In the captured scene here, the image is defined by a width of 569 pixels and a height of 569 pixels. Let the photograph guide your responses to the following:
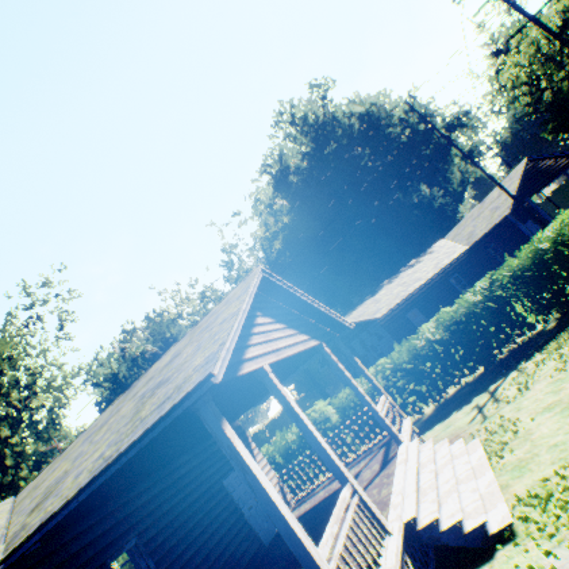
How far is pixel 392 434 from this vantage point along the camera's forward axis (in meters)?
12.1

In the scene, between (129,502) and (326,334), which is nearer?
(129,502)

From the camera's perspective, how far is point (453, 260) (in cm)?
3234

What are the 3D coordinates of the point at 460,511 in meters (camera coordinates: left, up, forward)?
(-2.91, -3.82, 7.63)

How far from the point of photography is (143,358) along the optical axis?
61057 mm

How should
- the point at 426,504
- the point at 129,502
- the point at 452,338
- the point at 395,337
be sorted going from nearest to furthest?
the point at 426,504, the point at 129,502, the point at 452,338, the point at 395,337

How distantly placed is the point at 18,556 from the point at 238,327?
4.46 metres

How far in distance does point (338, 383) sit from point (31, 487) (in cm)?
6508

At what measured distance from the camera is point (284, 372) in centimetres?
1289

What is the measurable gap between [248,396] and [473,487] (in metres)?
5.33

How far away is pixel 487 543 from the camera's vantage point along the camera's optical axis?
739 centimetres

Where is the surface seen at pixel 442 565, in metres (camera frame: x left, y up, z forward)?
(-2.67, -4.84, 7.78)

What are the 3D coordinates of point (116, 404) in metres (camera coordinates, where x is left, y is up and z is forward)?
(4.37, -3.12, 10.88)

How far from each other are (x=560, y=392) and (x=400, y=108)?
54135 millimetres

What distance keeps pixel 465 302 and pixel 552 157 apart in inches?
899

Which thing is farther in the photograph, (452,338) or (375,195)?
(375,195)

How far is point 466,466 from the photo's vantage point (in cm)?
970

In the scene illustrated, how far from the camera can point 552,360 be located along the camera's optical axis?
13.5m

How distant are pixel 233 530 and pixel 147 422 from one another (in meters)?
8.25

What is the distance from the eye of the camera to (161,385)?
716 cm

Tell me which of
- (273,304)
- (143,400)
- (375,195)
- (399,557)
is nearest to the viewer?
(399,557)

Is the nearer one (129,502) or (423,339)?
(129,502)

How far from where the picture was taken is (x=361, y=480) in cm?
1193
